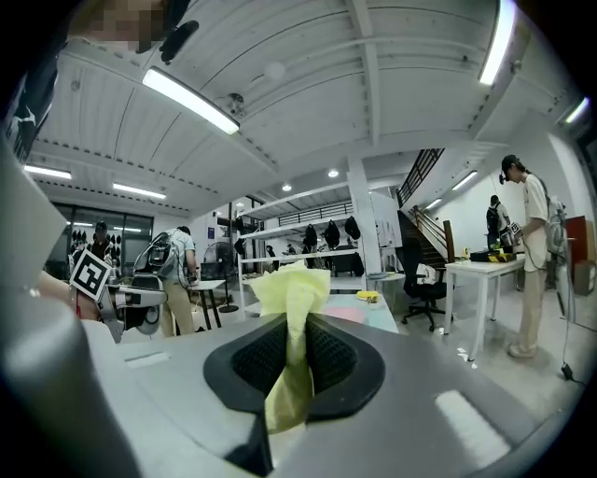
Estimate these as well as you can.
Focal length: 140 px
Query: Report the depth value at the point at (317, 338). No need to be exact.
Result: approx. 8 cm
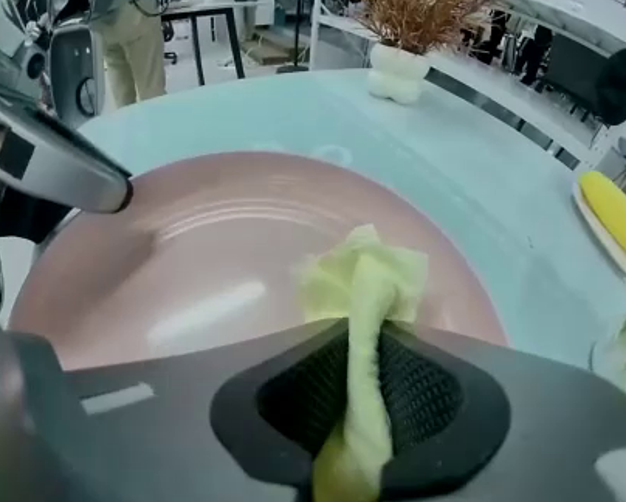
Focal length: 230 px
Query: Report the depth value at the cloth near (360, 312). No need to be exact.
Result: approx. 10 cm
